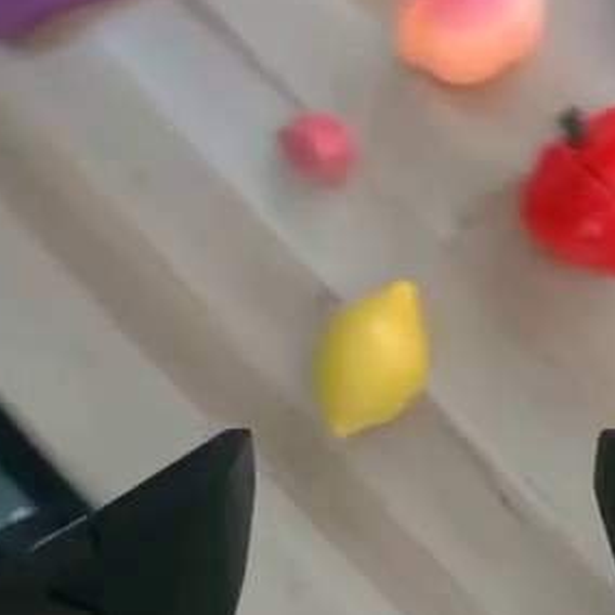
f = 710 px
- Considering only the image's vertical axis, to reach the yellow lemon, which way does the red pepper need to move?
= down
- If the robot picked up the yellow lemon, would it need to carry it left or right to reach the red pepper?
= right
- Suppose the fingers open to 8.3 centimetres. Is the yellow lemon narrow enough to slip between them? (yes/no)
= yes
